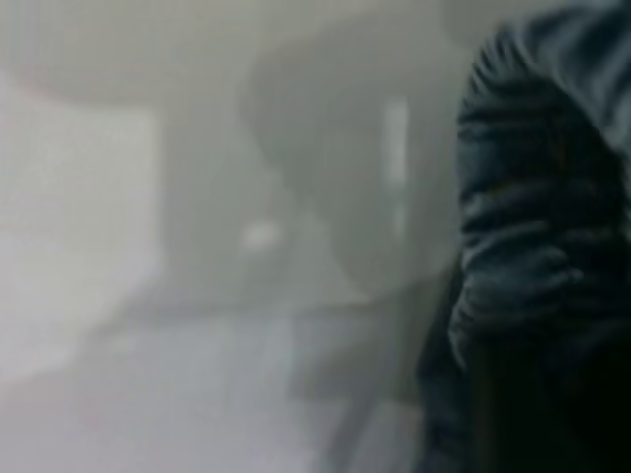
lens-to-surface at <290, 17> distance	5 inches.
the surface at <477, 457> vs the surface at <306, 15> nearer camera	The surface at <477, 457>.
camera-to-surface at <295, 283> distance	5 inches.
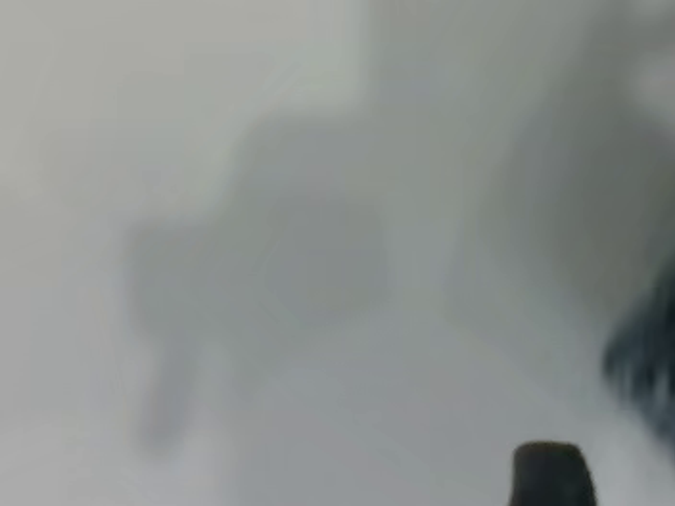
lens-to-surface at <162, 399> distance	9 inches.
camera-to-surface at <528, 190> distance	9 inches.
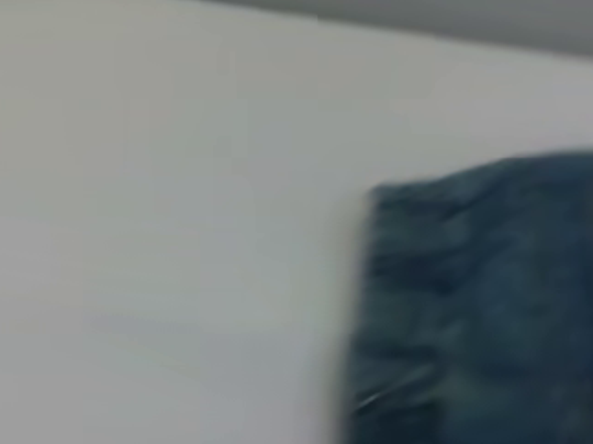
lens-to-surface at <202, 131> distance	25 inches.
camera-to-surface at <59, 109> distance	25 inches.
